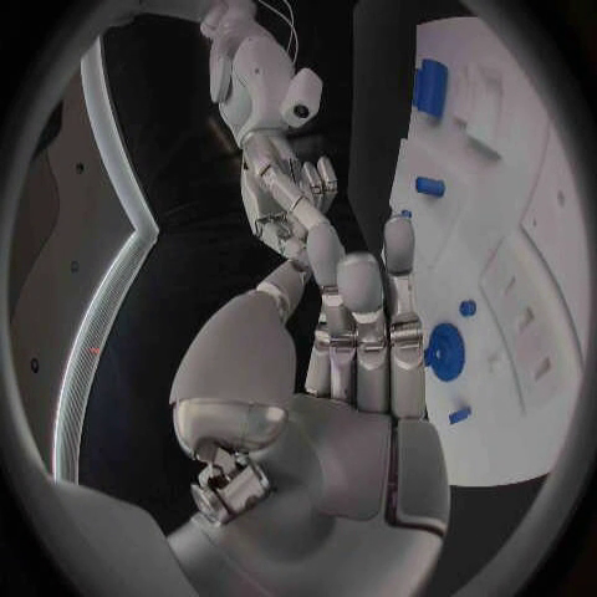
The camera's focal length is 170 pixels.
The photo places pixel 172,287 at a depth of 36 inches.
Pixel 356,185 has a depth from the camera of 21 inches.
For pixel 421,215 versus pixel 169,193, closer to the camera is pixel 421,215.
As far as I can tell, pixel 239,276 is 37 inches from the camera.
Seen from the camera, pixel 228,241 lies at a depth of 44 inches.
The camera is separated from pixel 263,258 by 39 inches.
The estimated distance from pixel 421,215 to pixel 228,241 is 46 inches.
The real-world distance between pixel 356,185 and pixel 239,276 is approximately 28 inches.
